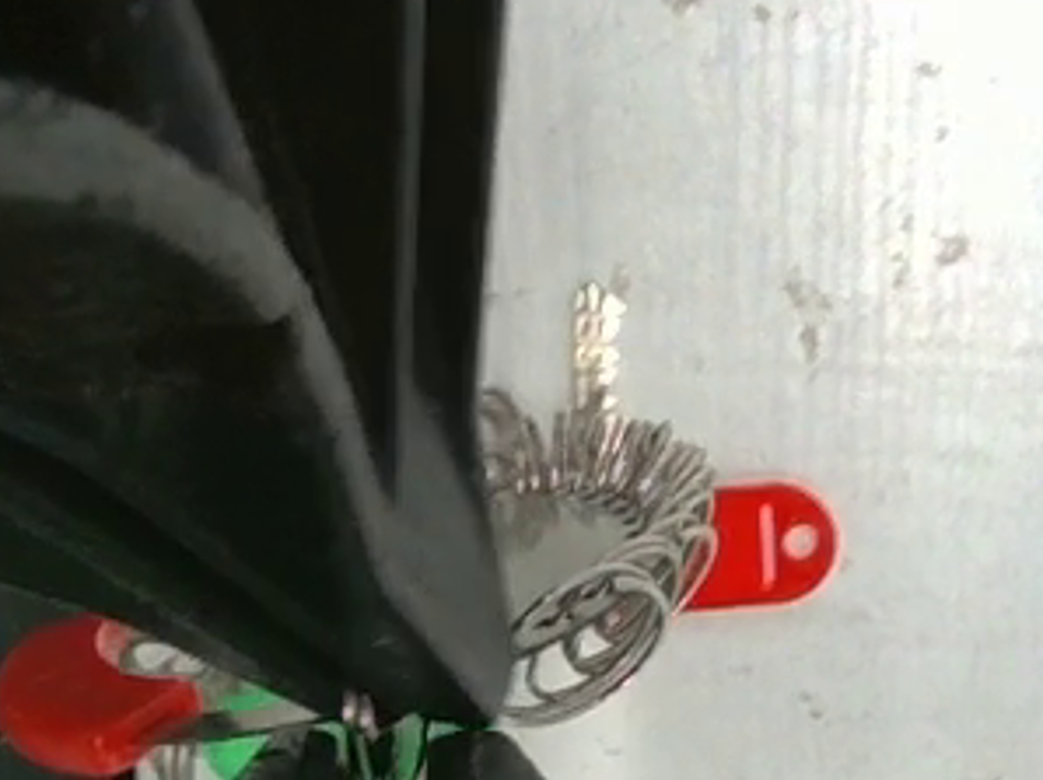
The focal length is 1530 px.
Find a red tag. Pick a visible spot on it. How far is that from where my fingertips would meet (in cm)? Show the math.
Where the fingertips would meet: pixel (385, 747), depth ≈ 14.9 cm
Red tag: pixel (771, 564), depth ≈ 27.1 cm
Forward = object depth - fingertip depth = 27.1 - 14.9 = 12.2 cm
Right of the fingertips ≈ 6.6 cm
Down from the fingertips ≈ -1.7 cm
Total distance = √(forward² + right² + down²) = √(12.2² + 6.6² + (-1.7)²) = 14.0 cm
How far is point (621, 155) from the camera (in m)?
0.264
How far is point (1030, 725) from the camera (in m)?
0.275
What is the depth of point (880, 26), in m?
0.254
